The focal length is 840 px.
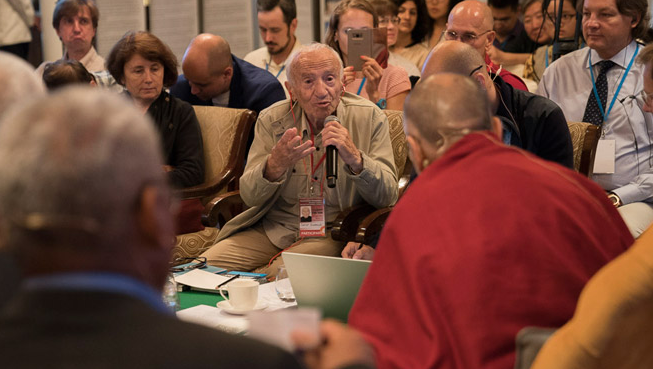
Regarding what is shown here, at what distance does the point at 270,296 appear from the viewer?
2.54 meters

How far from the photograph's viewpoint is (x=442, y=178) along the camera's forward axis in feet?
6.27

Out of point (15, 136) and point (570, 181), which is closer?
point (15, 136)

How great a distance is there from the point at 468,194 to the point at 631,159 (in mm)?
2415

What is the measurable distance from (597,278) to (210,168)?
10.4 ft

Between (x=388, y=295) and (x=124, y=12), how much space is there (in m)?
5.59

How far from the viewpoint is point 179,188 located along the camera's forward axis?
4.07m

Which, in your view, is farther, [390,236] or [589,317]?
[390,236]

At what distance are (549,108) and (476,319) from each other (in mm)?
1787

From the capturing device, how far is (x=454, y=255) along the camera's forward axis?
1782 millimetres

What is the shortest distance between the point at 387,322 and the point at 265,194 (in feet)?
5.63

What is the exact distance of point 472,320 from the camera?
1741 millimetres

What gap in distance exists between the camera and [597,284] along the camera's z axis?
1327 millimetres

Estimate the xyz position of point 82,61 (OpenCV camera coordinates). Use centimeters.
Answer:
(-167, -84, 576)

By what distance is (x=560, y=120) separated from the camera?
3306 mm

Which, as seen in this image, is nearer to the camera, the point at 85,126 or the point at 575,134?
the point at 85,126

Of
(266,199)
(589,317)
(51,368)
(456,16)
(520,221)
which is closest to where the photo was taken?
(51,368)

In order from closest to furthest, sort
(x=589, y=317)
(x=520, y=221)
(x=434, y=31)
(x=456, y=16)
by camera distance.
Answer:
(x=589, y=317)
(x=520, y=221)
(x=456, y=16)
(x=434, y=31)

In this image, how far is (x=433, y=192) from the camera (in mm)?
1888

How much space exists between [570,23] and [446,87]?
3.85m

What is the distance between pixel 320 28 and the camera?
6.74 meters

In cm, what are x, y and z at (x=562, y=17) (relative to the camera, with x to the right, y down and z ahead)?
(159, -113, 562)

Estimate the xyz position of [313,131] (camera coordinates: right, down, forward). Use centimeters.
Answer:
(-6, -23, 362)
